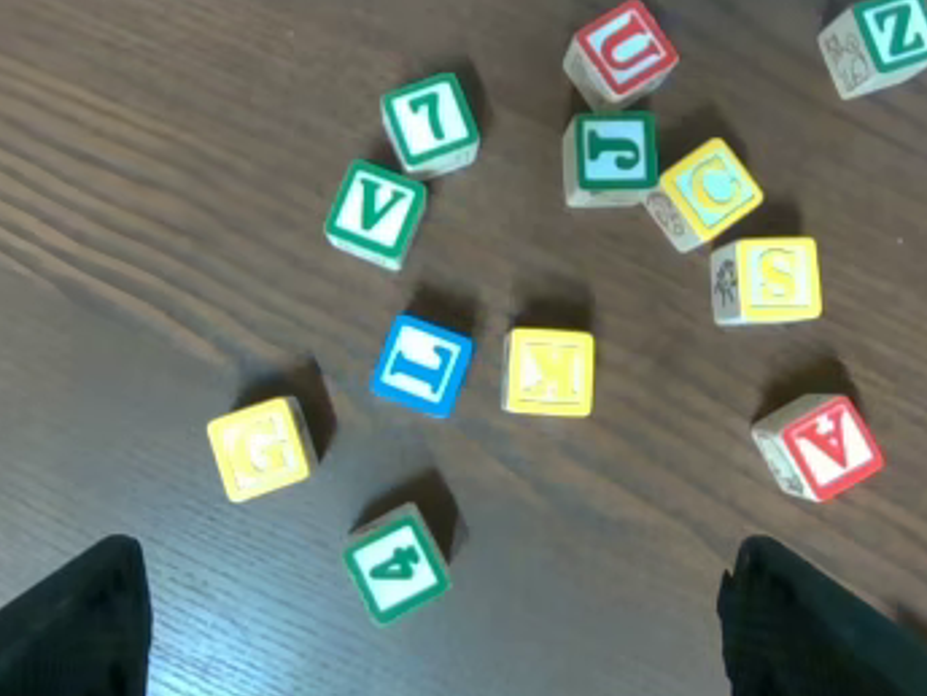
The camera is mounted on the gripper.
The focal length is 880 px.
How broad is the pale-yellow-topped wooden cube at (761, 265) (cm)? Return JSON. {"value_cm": 3.7}
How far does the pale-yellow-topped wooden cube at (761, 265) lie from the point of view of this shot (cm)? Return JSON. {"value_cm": 32.1}
